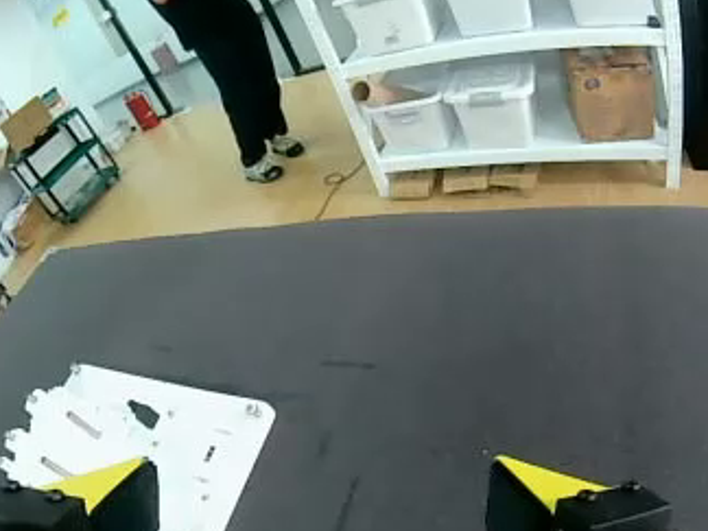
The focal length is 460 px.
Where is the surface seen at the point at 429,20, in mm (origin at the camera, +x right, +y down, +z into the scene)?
(229, -745, 1250)

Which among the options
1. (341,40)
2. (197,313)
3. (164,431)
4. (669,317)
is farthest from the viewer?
(341,40)

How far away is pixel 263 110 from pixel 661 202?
66.97 inches

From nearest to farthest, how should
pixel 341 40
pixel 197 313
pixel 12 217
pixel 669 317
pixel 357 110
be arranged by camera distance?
pixel 669 317 < pixel 197 313 < pixel 357 110 < pixel 341 40 < pixel 12 217

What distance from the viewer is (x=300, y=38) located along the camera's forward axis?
2.892 metres

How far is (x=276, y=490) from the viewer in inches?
11.65

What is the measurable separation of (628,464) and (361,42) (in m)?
1.397

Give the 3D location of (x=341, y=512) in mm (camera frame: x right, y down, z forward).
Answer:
(-7, 159, 269)

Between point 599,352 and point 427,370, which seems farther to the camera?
point 427,370

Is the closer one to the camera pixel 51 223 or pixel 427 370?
pixel 427 370

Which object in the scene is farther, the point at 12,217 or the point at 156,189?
the point at 12,217

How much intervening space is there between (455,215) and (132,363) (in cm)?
37.4

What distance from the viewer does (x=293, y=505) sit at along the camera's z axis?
283 millimetres

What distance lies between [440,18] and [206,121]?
2335mm

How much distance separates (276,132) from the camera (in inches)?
87.49

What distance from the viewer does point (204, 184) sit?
2378mm

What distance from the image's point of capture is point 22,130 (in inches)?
100.89

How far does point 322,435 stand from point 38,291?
675mm

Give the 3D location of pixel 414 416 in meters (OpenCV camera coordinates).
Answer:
(0.042, 0.104, 0.306)

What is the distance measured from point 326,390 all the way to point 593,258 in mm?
242

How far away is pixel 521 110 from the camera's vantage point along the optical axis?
130.8 cm

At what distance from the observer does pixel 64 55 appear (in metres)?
3.312

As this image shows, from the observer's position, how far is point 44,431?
1.309 ft
